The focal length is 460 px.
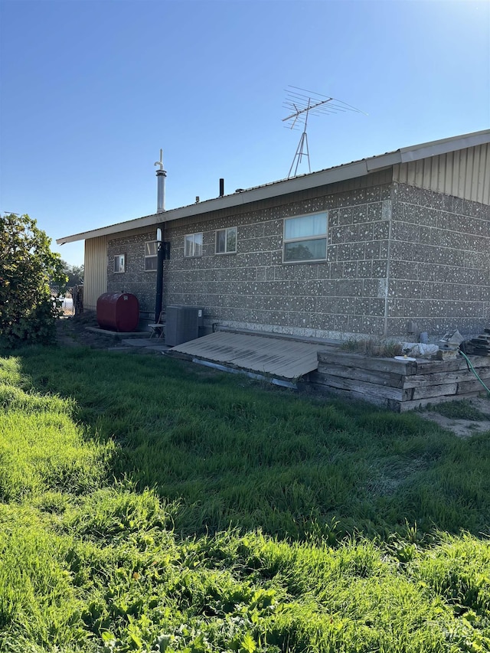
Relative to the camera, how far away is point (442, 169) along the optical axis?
779 centimetres

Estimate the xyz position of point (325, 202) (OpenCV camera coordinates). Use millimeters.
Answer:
(1420, -2202, 8219)

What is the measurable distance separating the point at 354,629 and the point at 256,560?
690 mm

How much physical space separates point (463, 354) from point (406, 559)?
4.48 meters

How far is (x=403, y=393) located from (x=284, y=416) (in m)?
1.55

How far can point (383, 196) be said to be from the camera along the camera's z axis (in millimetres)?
7203

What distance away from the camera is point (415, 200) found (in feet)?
24.2

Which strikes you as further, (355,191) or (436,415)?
(355,191)

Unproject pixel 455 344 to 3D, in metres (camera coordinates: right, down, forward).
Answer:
(3.02, 0.26, 6.64)

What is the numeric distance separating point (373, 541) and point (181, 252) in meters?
10.9

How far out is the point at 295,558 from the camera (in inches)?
103

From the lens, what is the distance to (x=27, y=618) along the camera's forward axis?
2.12 metres

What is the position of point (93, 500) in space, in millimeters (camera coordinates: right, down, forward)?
(-1063, 1222, 3256)

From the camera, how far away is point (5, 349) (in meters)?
9.45

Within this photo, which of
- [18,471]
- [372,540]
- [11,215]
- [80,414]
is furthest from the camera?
[11,215]

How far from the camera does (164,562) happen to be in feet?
8.52

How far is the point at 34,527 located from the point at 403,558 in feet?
7.37

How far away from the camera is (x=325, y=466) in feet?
12.8

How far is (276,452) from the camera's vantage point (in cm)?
424

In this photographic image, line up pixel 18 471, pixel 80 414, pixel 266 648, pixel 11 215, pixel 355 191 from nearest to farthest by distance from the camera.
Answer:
pixel 266 648
pixel 18 471
pixel 80 414
pixel 355 191
pixel 11 215

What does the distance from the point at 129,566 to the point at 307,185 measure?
680cm

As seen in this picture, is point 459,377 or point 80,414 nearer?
point 80,414

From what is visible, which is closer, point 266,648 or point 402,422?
point 266,648
